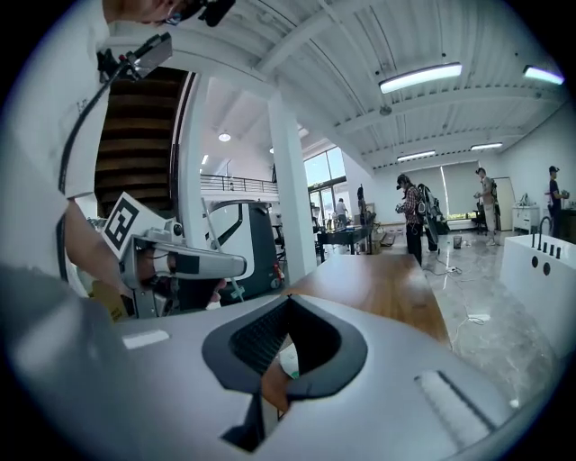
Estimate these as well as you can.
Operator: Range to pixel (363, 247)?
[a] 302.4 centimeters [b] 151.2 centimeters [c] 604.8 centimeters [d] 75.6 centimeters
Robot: a
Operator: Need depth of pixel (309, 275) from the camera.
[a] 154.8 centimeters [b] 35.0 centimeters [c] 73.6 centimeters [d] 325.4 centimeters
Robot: c
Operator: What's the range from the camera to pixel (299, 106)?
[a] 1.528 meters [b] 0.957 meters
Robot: a
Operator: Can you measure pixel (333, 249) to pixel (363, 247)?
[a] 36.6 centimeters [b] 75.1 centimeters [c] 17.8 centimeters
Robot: b
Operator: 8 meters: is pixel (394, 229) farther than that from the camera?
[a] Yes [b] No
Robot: b
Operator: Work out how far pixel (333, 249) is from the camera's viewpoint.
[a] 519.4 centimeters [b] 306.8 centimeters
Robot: b
